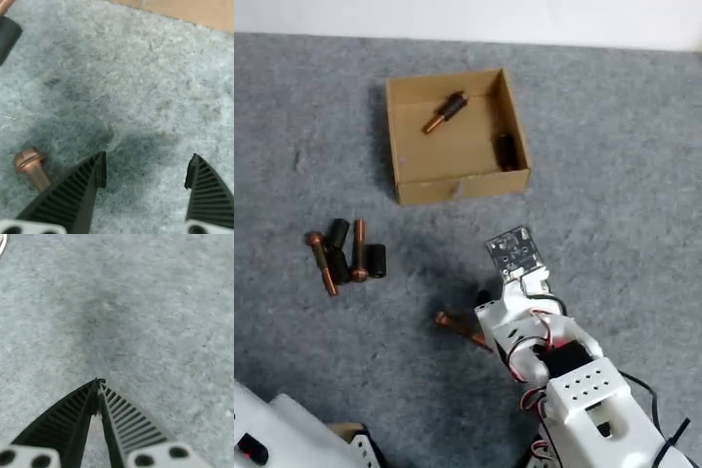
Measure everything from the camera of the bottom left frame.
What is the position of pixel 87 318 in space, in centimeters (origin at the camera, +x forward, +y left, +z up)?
(23.3, 3.2, 3.5)

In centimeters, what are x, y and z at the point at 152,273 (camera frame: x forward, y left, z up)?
(23.7, -3.7, 8.3)

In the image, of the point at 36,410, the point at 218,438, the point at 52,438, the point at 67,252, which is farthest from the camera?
the point at 67,252

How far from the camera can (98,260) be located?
0.251 meters

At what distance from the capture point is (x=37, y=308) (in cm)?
24.5

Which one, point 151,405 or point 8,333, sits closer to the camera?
point 151,405

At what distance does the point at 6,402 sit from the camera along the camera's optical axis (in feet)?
0.716

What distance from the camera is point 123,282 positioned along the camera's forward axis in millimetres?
238

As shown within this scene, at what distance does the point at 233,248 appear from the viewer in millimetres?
232

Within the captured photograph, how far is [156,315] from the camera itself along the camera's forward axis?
22.3 cm

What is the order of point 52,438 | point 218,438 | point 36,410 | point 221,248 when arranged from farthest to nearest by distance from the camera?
point 221,248 > point 36,410 > point 218,438 > point 52,438

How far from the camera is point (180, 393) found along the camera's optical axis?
19.9 cm

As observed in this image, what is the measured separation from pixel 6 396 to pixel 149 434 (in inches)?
7.20

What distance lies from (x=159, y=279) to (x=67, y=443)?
0.646 feet

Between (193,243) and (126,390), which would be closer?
(126,390)

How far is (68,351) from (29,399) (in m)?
0.061

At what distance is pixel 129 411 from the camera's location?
0.100 m

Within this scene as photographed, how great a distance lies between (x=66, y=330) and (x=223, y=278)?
0.168m

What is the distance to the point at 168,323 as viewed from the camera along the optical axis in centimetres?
21.9

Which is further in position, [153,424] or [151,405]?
[151,405]

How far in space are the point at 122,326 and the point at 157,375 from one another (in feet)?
0.200

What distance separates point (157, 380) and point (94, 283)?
0.126 meters

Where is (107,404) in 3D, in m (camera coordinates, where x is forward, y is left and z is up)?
(0.106, 0.005, -0.026)
